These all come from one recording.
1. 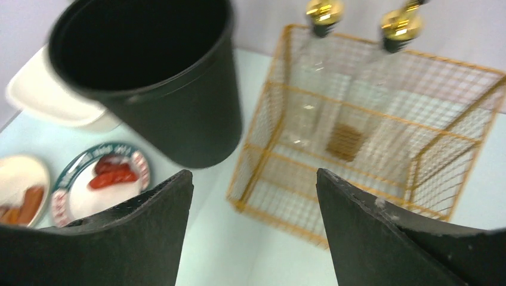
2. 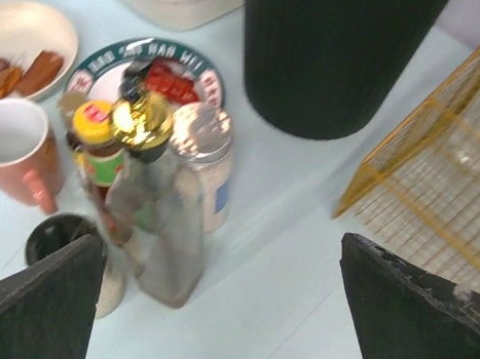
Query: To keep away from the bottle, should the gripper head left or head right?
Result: Right
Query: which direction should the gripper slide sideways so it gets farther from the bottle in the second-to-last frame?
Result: Left
